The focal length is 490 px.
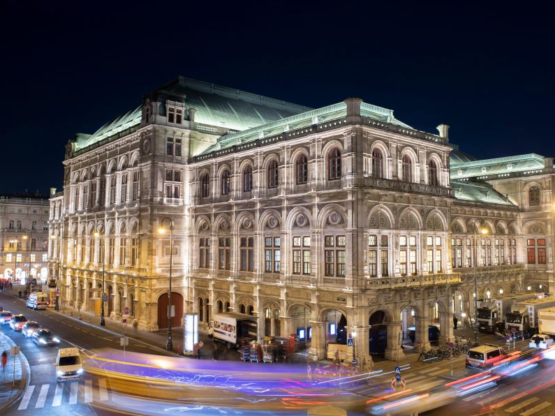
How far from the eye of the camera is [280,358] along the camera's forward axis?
39748 millimetres

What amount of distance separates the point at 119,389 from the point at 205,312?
937 inches

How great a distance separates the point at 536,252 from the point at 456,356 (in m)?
32.8

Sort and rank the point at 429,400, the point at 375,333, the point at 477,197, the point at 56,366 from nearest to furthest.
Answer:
the point at 429,400
the point at 56,366
the point at 375,333
the point at 477,197

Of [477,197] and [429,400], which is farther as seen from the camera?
[477,197]

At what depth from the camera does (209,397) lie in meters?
28.5

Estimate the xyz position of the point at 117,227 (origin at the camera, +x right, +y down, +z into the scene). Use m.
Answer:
(-20.29, 2.43, 62.20)

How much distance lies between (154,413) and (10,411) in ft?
26.5

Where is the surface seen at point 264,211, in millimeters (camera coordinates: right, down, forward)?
(-1267, 363, 46799)

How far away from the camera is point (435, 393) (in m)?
29.5

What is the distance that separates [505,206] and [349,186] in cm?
3556

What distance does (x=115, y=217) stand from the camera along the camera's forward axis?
63.0 metres

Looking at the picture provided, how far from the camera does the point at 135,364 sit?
121ft

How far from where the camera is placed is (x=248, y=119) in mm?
65754

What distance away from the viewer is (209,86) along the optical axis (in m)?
66.4

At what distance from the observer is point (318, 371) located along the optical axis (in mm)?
34458

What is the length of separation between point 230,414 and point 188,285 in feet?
105

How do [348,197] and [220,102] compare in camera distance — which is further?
[220,102]

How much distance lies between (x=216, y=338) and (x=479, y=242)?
116ft

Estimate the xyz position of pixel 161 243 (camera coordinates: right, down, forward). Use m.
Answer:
(-13.19, 4.01, 55.68)

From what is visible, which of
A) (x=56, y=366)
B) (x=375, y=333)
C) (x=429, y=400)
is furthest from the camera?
(x=375, y=333)

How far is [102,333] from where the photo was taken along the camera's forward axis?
51195 mm

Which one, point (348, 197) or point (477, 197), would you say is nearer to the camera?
point (348, 197)
